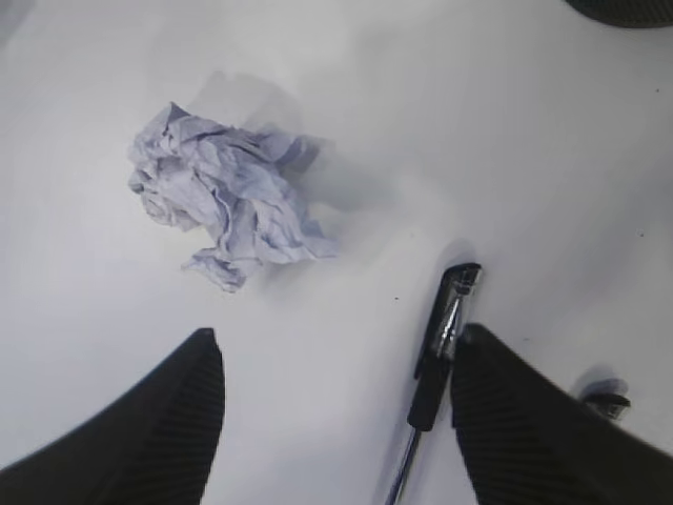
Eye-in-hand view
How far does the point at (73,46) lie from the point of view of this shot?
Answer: I'd say 232 mm.
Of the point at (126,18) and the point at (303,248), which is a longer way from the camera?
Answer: My answer is the point at (126,18).
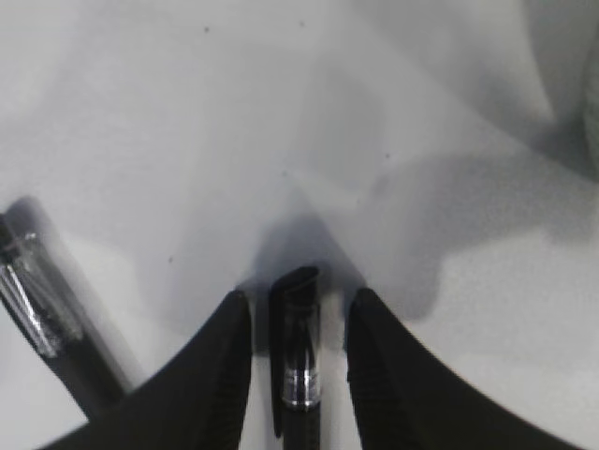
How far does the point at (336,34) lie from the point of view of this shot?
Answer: I'd say 102 mm.
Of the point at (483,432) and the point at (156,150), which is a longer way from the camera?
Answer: My answer is the point at (156,150).
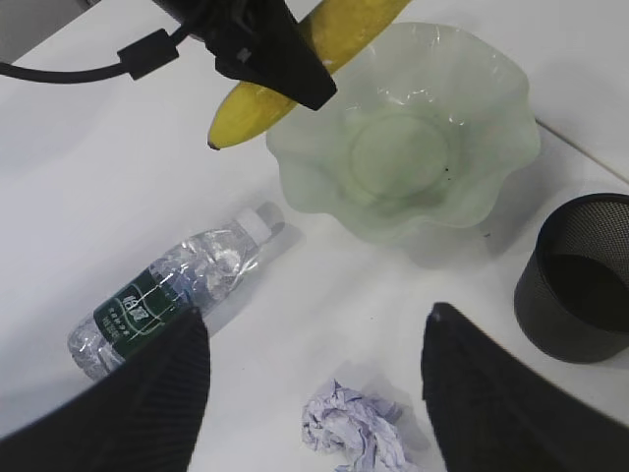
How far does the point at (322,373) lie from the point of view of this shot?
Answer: I'd say 381 mm.
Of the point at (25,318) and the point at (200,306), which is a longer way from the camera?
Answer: My answer is the point at (25,318).
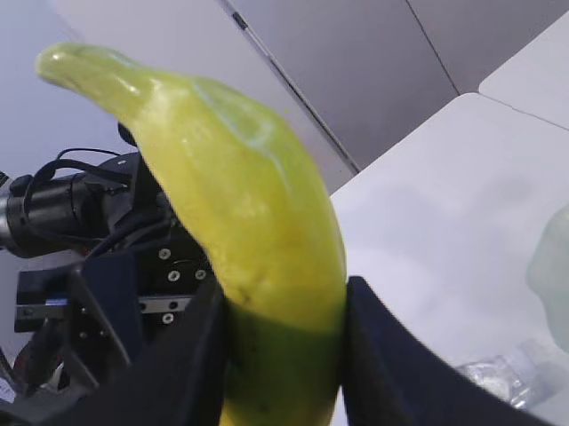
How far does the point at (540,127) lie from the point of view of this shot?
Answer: I'd say 624 mm.
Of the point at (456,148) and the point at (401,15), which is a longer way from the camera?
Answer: My answer is the point at (401,15).
